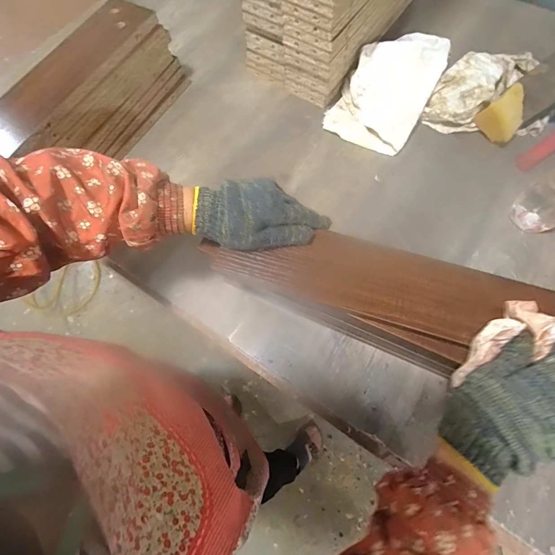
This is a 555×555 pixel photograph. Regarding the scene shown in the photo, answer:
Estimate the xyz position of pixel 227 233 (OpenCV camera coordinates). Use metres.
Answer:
(-0.051, -0.045, 0.338)

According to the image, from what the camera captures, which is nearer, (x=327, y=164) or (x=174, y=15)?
(x=327, y=164)

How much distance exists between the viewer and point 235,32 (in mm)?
629

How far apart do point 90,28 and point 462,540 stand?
0.74 m

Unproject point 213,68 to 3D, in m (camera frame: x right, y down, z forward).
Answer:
(-0.119, -0.387, 0.611)

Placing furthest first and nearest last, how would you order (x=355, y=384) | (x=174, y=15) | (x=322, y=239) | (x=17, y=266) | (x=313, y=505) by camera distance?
1. (x=313, y=505)
2. (x=174, y=15)
3. (x=355, y=384)
4. (x=322, y=239)
5. (x=17, y=266)

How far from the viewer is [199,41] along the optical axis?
0.64 metres

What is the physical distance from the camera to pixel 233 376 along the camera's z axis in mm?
1248

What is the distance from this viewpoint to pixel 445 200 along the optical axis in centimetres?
49.4

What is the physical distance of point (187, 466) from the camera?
26.5 cm

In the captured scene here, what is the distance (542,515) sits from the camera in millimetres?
362

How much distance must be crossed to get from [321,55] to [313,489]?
1.20m

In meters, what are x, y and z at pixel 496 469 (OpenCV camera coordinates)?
(0.181, 0.158, 0.272)

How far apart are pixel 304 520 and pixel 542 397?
1.05 m

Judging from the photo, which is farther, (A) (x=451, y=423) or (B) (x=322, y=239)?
(B) (x=322, y=239)

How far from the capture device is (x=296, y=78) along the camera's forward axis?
0.55 meters

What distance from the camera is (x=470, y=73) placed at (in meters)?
0.51

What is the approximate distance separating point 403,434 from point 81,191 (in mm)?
427

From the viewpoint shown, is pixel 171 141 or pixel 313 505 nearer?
pixel 171 141

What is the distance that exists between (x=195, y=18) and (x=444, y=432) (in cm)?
81.2

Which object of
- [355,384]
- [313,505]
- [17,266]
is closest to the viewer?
[17,266]

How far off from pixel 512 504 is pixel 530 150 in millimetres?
495

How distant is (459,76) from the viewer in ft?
1.70
